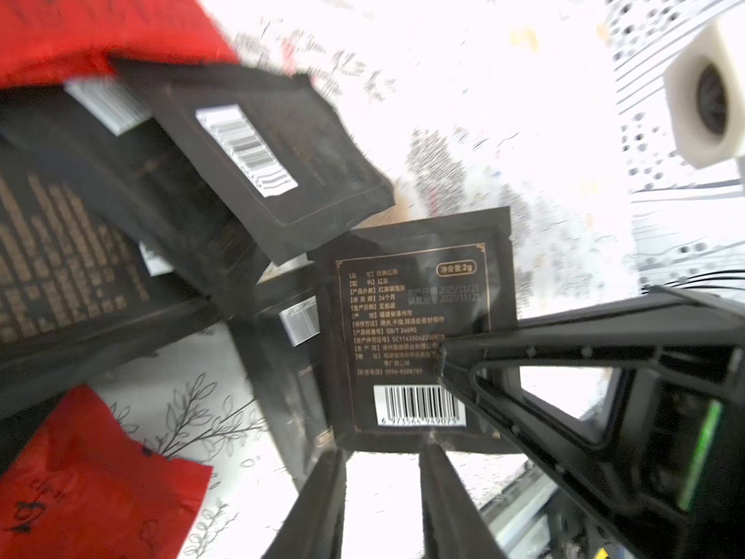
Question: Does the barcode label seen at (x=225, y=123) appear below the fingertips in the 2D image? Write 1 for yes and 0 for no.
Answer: 0.

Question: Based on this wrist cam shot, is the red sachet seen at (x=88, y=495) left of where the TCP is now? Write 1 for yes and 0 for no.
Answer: 1

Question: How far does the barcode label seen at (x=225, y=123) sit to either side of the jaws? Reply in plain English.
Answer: Probably 5 cm to the left.

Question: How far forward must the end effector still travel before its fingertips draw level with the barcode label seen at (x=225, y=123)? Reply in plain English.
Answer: Approx. 6 cm.

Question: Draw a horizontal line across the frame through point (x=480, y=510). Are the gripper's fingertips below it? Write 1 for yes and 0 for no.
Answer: 0.

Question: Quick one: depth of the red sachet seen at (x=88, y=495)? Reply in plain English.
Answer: 9 cm from the camera.

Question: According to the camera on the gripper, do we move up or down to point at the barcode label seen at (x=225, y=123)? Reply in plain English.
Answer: In the picture, up.

